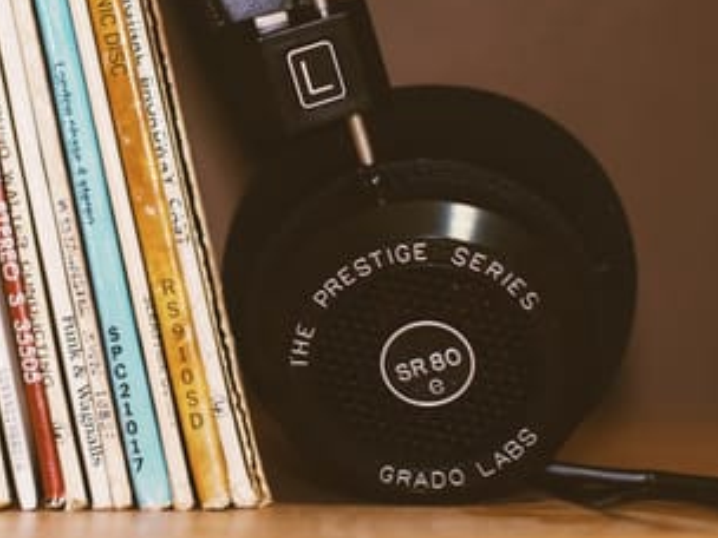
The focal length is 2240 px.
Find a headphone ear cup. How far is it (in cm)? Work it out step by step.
Location: (376, 211)
Edge pixels: (235, 310), (627, 230)
Size in pixels = sqrt((627 - 235)**2 + (310 - 230)**2) = 400 px
True size ~ 7.4 cm
Distance from the camera = focal length * true size / size in pixels = 2240 * 7.4 / 400 = 41.4 cm
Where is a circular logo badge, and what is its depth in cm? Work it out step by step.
Location: (428, 364)
Edge pixels: (379, 359), (475, 369)
Size in pixels = sqrt((475 - 379)**2 + (369 - 359)**2) = 97 px
True size ~ 1.8 cm
Distance from the camera = focal length * true size / size in pixels = 2240 * 1.8 / 97 = 41.6 cm
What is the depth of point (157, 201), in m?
0.415
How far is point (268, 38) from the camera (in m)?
0.412
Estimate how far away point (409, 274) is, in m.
0.404
